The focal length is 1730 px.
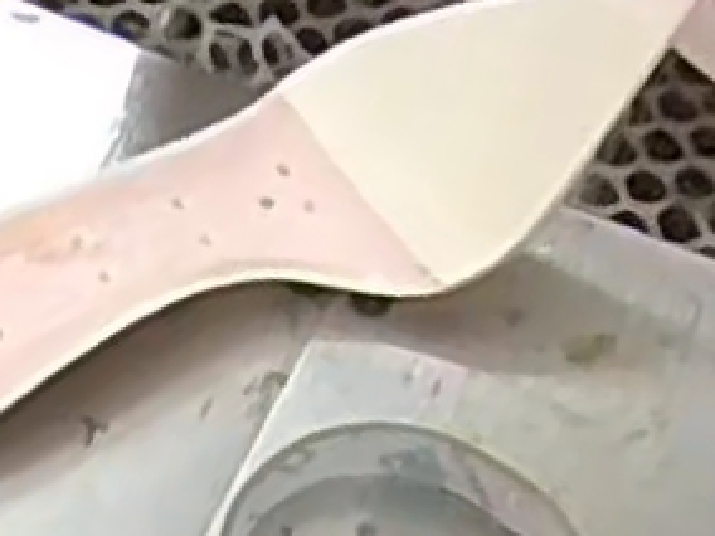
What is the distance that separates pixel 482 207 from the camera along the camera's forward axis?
411mm

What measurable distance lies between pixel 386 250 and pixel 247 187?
1.56 inches

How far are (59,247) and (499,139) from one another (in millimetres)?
107

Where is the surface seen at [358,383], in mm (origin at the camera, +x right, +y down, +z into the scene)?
(0, 27, 406)

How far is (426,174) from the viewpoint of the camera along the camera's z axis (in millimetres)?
417

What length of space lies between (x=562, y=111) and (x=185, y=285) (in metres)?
0.097

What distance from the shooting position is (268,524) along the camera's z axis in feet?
1.278

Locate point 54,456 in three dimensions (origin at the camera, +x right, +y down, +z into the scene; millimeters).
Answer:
(-70, 43, 395)

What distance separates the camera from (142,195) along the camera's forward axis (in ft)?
1.376

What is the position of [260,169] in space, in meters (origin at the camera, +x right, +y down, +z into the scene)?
(-0.024, -0.025, 0.435)

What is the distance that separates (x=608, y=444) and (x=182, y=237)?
0.367 ft

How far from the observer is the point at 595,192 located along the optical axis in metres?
0.469

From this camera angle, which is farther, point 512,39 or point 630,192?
point 630,192

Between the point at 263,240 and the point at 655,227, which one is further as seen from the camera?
the point at 655,227

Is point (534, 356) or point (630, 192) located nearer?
point (534, 356)

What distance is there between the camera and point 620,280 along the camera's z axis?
0.433m

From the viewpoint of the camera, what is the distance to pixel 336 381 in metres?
0.406

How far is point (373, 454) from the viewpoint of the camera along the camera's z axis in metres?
0.389

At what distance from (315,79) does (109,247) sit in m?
0.069

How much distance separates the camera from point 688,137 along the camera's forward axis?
47.6 cm

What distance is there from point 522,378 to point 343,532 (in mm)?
59
